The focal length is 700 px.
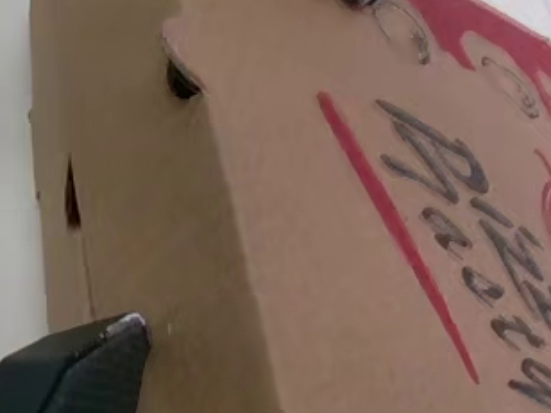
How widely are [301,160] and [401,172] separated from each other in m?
0.024

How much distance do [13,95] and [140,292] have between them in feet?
0.337

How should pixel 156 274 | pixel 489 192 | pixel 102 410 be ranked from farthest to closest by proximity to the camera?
pixel 489 192, pixel 156 274, pixel 102 410

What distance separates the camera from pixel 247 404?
0.283 feet

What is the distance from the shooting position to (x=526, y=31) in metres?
0.232

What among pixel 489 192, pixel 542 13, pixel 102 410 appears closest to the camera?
pixel 102 410

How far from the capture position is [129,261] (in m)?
0.110

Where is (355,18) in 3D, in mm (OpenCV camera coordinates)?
(18, -40, 156)

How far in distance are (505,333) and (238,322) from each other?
0.052 m

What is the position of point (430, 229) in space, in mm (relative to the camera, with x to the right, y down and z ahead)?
(27, 4, 123)

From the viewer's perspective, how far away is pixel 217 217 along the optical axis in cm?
10.2

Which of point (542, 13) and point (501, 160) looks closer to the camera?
point (501, 160)

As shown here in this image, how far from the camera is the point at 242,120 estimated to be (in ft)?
0.359

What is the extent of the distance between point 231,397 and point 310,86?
0.199 ft

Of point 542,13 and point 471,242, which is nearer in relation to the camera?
point 471,242

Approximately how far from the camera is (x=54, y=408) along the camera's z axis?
0.229ft

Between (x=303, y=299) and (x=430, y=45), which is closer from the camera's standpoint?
(x=303, y=299)

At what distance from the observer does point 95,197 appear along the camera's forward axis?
4.84 inches

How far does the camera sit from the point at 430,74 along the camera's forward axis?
0.163 metres

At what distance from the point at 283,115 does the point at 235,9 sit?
0.024m

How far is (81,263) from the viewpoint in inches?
4.84

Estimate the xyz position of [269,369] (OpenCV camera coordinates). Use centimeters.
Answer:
(-0.1, 2.0, 8.7)

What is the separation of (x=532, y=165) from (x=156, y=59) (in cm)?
10.1
